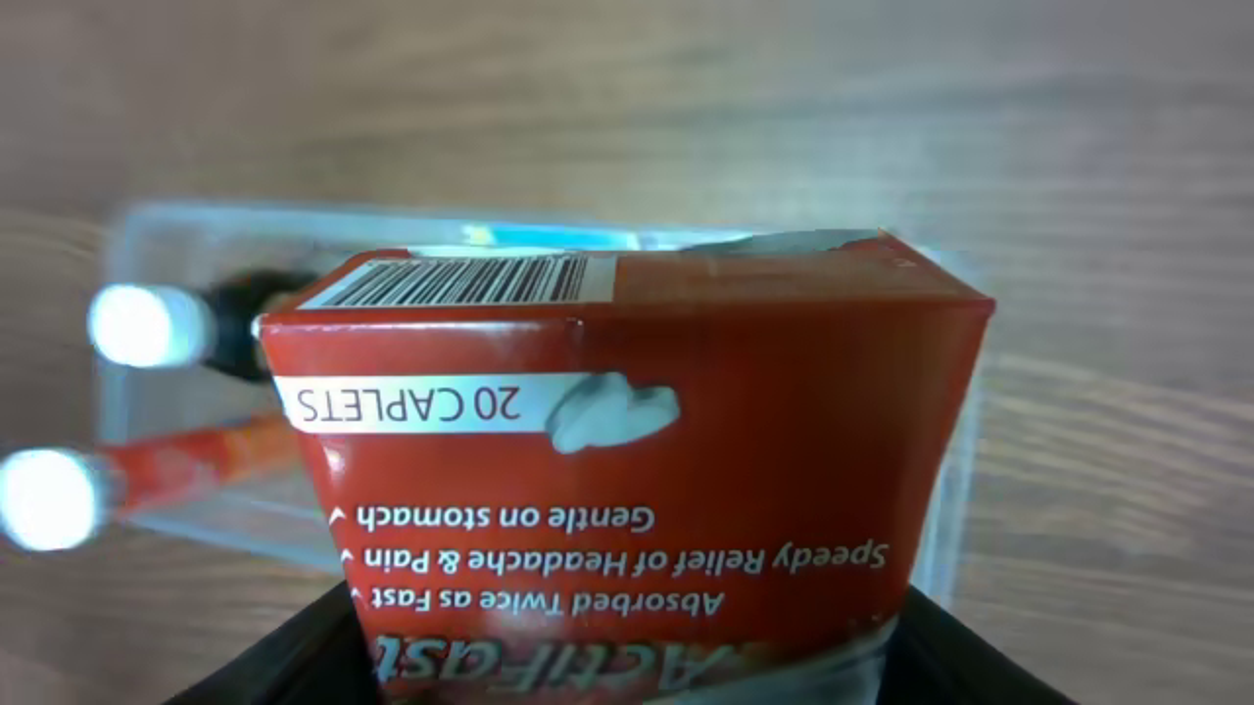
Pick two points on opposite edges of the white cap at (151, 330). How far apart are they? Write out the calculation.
Physical span ≈ 3.1 cm
Edge pixels: (151, 286), (151, 367)
Span in the image = 367 - 286 = 81 px
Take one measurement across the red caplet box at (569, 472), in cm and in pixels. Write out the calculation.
Physical span ≈ 6.1 cm
Edge pixels: (314, 483), (938, 458)
Span in the image = sqrt((938 - 314)^2 + (483 - 458)^2) = 625 px
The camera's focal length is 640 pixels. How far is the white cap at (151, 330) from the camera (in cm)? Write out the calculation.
Depth = focal length * physical span / span in the image = 640 * 3.1 / 81 = 24.5 cm
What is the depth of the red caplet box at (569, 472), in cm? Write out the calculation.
Depth = focal length * physical span / span in the image = 640 * 6.1 / 625 = 6.2 cm
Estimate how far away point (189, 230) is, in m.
0.37
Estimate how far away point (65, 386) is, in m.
0.39
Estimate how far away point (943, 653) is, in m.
0.06
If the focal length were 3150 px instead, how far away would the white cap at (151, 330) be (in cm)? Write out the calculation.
Depth = focal length * physical span / span in the image = 3150 * 3.1 / 81 = 120.6 cm
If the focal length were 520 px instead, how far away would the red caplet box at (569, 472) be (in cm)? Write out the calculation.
Depth = focal length * physical span / span in the image = 520 * 6.1 / 625 = 5.1 cm
